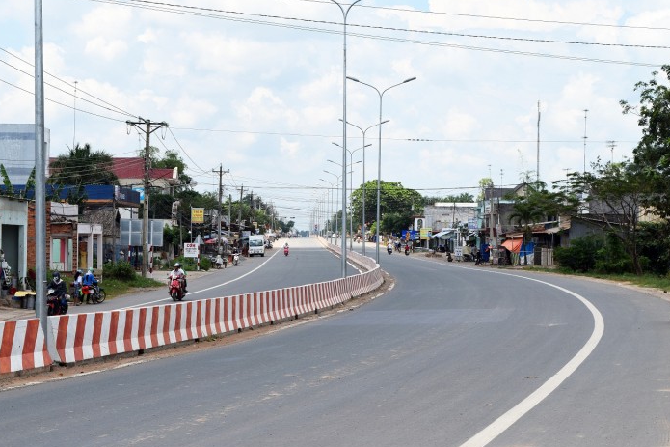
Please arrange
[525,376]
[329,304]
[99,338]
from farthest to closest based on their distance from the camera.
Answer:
[329,304] → [99,338] → [525,376]

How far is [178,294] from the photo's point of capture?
3425 cm

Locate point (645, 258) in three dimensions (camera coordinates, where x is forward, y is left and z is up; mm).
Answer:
(55424, -18507, -2070)

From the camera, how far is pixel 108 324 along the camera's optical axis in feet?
52.8

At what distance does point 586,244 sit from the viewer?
59.0m

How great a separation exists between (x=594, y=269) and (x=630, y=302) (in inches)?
1142

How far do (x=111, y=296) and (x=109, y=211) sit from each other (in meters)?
16.5

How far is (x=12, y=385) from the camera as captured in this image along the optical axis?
12889 millimetres

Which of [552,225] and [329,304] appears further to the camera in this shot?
[552,225]

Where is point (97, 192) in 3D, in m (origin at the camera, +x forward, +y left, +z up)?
(58.01, 14.85, 1.93)

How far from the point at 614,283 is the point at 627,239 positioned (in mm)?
10228

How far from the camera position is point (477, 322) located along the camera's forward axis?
22.6 metres

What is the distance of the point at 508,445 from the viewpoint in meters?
8.21

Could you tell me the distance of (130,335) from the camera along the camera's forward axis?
16756mm

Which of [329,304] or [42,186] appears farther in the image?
[329,304]

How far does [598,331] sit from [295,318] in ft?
30.3

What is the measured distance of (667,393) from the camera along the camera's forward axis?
1117 cm

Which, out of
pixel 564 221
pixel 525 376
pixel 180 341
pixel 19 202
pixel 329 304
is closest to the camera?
pixel 525 376

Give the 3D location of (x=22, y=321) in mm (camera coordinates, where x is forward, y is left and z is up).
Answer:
(13941, 4708, -1482)

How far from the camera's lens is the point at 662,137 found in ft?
155

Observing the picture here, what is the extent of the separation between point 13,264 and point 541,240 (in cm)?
5025

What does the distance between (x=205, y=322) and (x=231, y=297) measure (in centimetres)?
160

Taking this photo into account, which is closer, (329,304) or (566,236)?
(329,304)
